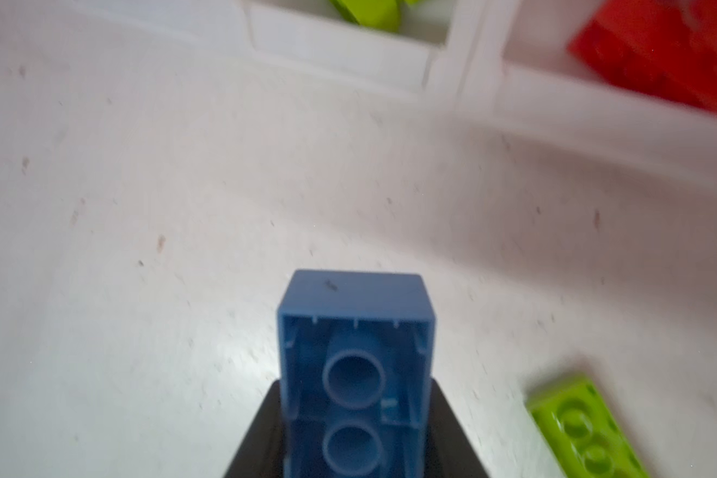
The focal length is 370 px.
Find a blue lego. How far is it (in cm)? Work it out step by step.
Pixel: (356, 321)
Opposite edges: (281, 394), (429, 394)
Apparent span = 429 - 281 = 148 px
Physical span ≈ 3.0 cm
Distance = focal length * physical span / apparent span = 370 * 3.0 / 148 = 7.5 cm
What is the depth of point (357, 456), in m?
0.078
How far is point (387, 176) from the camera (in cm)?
20.4
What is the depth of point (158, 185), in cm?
23.5
